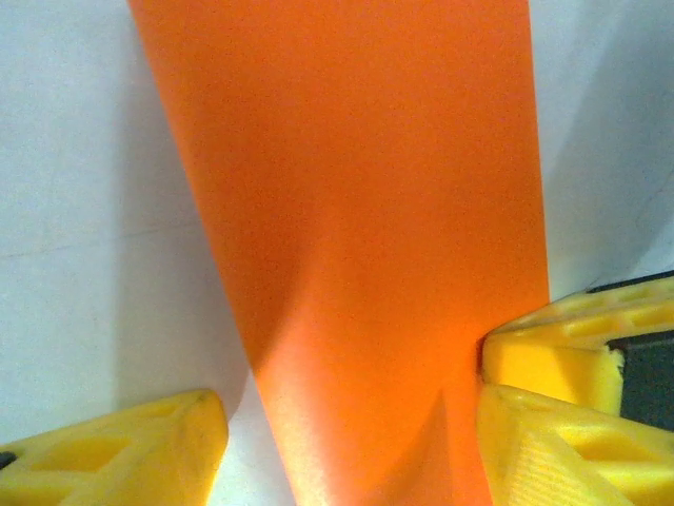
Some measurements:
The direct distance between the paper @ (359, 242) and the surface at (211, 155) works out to four centimetres.
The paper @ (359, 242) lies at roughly ten centimetres from the camera.
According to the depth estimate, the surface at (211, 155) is eight centimetres from the camera.
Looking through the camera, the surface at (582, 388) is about nine centimetres away.
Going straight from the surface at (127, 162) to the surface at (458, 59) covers eight centimetres.
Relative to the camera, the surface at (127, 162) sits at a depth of eight centimetres.
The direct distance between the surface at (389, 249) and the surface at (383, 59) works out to four centimetres.
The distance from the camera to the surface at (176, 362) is nine centimetres.
